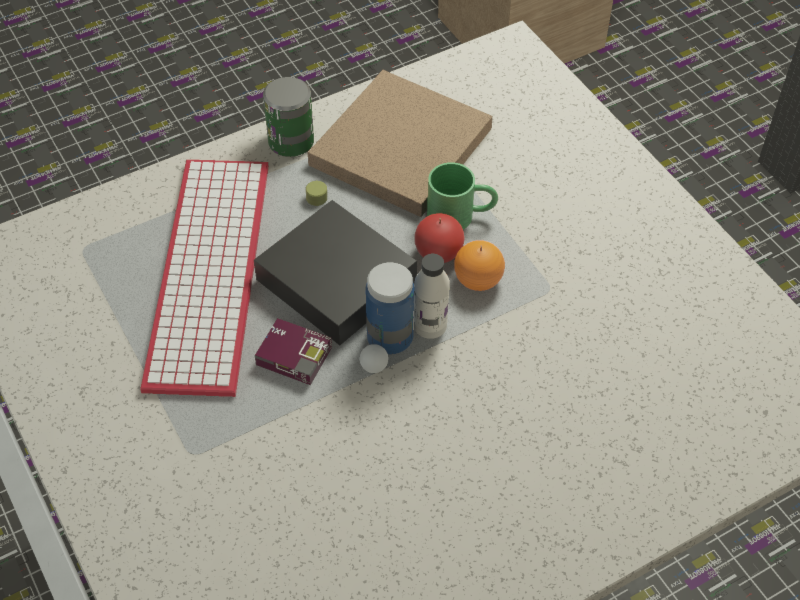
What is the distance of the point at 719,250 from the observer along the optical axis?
1.879m

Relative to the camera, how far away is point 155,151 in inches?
129.39

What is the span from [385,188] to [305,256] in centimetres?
19.0

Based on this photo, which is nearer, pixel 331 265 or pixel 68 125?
pixel 331 265

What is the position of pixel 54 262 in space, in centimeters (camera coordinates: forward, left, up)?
(185.8, 51.4, 5.6)

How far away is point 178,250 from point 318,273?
0.736ft

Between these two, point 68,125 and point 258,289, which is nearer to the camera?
point 258,289

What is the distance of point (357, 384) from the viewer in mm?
1728

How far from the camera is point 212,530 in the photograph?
5.222 feet

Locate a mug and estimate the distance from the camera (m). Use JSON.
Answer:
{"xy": [459, 186], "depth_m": 1.907}

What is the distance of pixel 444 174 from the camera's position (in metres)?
1.888

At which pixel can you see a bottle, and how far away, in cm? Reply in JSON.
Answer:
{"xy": [431, 298], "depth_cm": 170.1}

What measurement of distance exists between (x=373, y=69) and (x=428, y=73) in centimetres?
140.1

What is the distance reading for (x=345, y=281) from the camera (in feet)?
5.828

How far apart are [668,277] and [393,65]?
181.0 cm

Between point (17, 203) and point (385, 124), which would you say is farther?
point (17, 203)

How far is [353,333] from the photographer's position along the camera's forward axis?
69.97 inches

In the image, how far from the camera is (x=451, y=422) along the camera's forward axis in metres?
1.692

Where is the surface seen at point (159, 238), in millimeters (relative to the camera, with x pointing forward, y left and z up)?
(1886, 363, 93)
